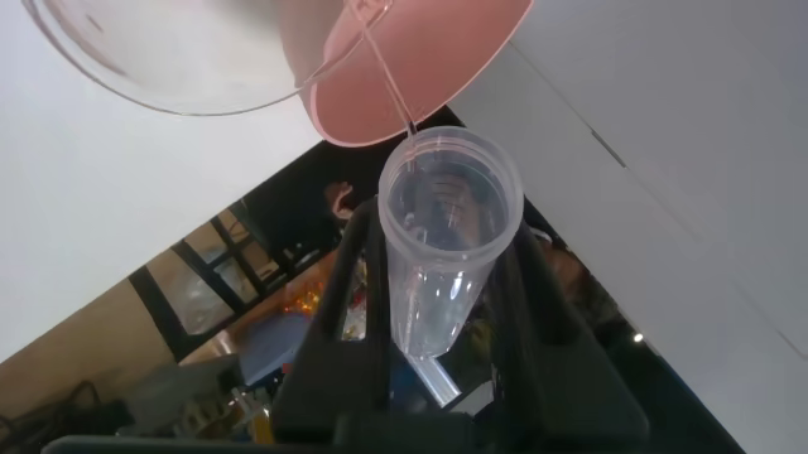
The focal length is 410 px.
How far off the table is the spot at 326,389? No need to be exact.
17 cm
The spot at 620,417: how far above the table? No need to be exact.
20 cm
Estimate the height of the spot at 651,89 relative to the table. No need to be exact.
15 cm
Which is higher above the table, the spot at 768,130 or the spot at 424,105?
the spot at 768,130
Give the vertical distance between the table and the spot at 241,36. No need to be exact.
0 cm
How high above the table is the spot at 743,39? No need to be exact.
16 cm
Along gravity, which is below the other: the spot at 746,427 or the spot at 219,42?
the spot at 219,42
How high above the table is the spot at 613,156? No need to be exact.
17 cm
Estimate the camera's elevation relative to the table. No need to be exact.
17 cm
